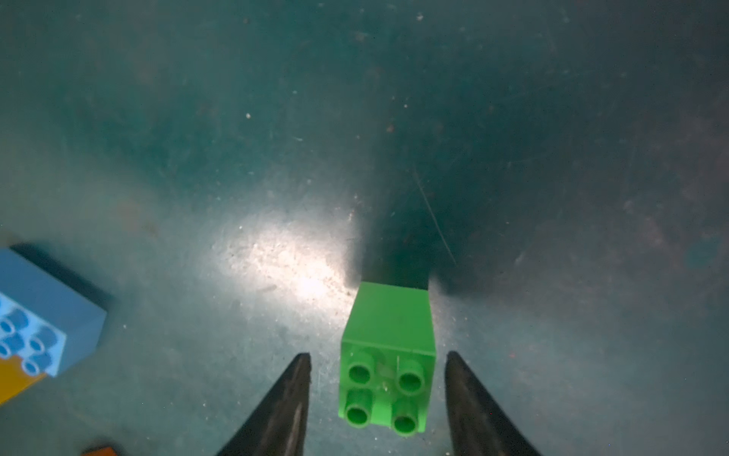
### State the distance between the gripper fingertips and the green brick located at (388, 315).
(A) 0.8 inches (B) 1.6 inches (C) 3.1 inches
(A)

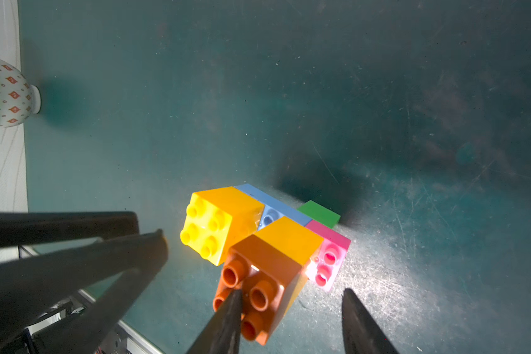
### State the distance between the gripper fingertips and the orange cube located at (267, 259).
0.9 inches

